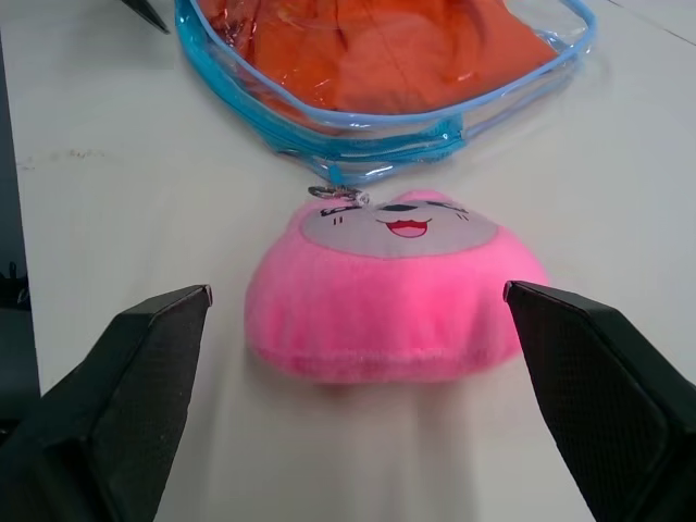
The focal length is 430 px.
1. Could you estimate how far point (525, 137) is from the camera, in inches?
9.4
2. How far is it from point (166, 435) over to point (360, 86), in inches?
7.6
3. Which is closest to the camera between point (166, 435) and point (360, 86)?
point (166, 435)
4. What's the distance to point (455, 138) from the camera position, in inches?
8.2
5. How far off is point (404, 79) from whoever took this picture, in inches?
8.8
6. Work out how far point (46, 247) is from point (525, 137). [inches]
9.9
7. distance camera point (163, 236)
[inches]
7.8
